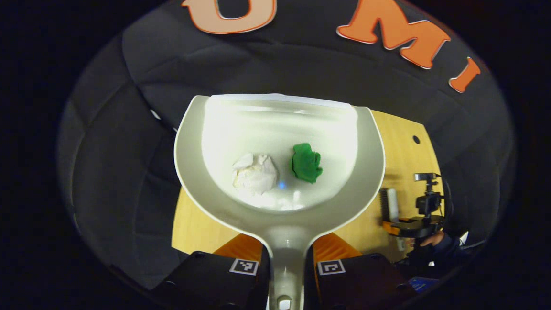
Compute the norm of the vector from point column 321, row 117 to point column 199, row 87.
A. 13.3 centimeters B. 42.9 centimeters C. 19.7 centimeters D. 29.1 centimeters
B
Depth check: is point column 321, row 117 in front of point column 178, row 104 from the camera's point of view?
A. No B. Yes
B
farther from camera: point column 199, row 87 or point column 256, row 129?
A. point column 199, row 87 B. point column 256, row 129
A
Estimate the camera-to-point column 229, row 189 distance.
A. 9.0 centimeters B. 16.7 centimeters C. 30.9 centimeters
B
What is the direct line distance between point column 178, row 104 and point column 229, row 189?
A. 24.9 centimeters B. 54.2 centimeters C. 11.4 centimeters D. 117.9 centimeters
B
